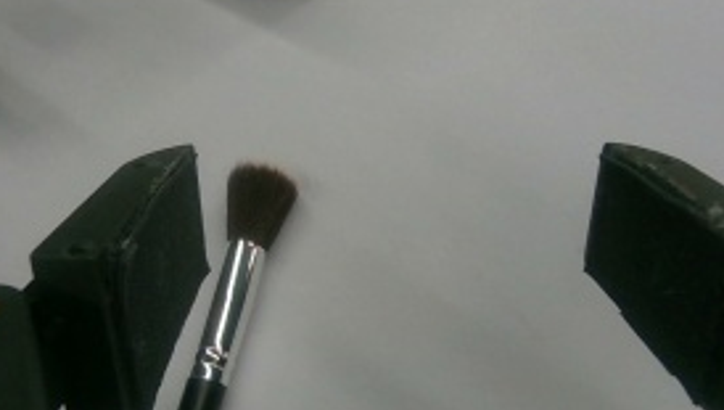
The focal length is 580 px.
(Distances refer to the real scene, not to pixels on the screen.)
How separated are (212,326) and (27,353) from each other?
0.120 metres

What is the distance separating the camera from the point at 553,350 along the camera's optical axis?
0.172 metres

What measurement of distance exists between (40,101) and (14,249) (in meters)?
0.079

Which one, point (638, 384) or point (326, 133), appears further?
point (326, 133)

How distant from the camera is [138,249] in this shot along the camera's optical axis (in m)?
0.073

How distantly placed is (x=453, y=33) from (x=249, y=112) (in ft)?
0.322

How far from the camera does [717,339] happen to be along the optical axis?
0.075m

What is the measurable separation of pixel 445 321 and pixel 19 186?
0.175 m

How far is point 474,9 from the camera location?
26.8 centimetres

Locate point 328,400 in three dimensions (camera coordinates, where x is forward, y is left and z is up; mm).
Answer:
(169, 10, -57)

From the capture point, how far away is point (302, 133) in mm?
230

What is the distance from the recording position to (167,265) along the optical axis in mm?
84

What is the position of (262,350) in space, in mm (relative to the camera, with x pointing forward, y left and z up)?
(180, 31, -45)

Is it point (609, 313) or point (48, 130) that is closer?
point (609, 313)

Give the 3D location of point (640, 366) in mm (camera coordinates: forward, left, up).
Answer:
(168, -81, -47)

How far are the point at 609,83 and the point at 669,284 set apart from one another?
0.172 meters

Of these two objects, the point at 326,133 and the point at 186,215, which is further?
the point at 326,133

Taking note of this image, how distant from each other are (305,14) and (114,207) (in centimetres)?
21.8

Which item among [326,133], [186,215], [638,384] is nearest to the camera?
[186,215]

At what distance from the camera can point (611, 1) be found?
0.265m

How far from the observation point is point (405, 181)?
213mm

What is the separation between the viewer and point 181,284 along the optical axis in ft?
0.297

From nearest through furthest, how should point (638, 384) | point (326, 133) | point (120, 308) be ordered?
point (120, 308), point (638, 384), point (326, 133)
